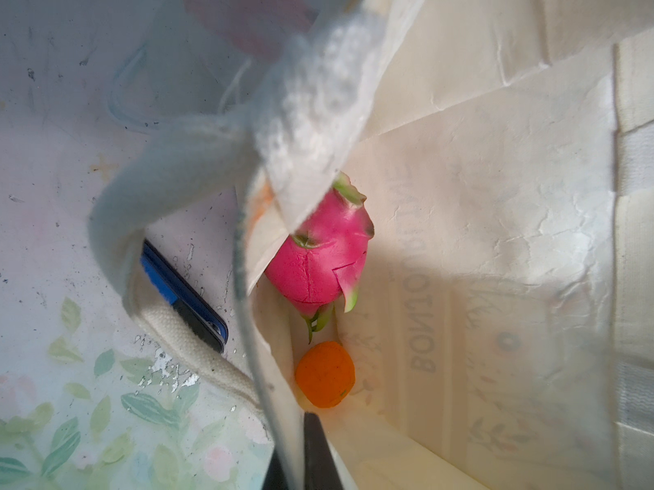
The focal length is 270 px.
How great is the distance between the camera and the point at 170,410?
0.275 metres

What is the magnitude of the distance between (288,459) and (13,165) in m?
0.323

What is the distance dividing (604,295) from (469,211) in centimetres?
10.7

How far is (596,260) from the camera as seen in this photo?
21.8 cm

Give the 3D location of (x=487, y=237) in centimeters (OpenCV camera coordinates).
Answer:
(13.6, -0.5, 25.0)

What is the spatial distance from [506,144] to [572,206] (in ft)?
0.209

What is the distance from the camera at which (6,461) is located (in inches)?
8.50

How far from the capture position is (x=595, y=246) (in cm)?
21.5

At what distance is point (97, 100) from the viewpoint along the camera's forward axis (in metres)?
0.240

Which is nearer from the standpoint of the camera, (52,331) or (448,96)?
(448,96)

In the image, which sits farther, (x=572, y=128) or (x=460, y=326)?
(x=460, y=326)

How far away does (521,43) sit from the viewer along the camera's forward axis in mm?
149

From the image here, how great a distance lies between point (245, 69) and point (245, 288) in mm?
303

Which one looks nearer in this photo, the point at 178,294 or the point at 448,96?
the point at 448,96

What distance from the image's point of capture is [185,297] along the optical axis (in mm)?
259

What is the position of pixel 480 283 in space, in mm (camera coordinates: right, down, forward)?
(138, 34, 261)

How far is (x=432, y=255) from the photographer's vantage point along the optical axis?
27.5cm
